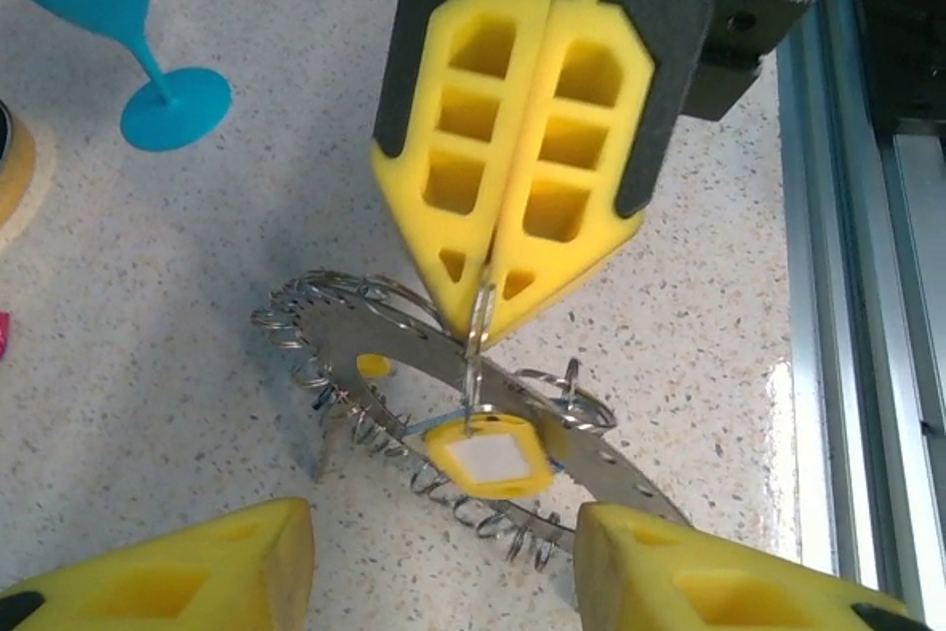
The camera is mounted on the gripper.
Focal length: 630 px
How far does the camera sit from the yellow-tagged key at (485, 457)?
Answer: 0.131 m.
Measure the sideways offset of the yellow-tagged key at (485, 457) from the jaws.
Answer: Right by 0.009 m.
